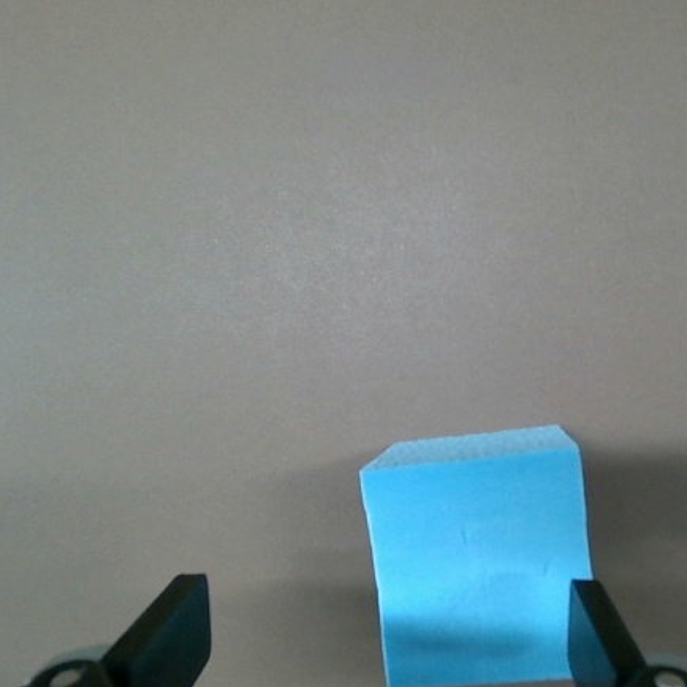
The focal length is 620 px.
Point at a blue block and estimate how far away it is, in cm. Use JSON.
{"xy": [478, 515], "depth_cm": 15.8}
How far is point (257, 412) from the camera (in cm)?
22.5
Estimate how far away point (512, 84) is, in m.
0.215
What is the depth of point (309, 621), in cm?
22.3
